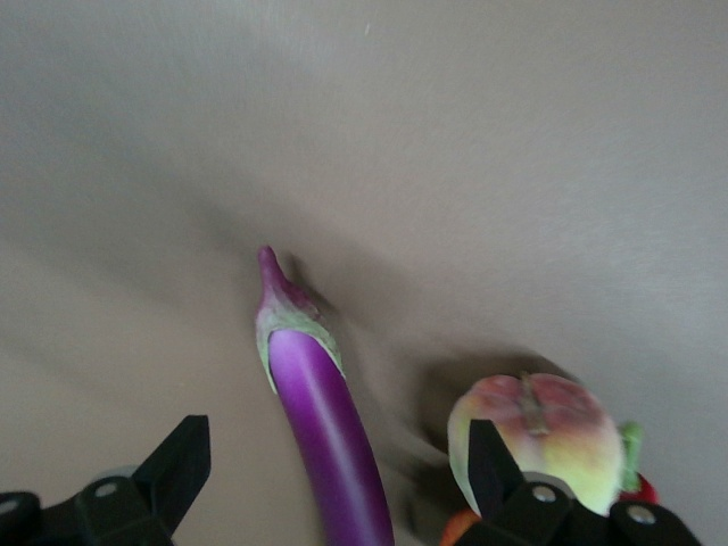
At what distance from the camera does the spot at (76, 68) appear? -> 0.216 m.
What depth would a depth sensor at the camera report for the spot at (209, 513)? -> 0.284 m.
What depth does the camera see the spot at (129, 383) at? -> 0.262 m.
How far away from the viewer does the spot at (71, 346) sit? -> 0.259 m.
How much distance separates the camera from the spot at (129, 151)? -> 0.225 m.
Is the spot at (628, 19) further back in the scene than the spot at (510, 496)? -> Yes.
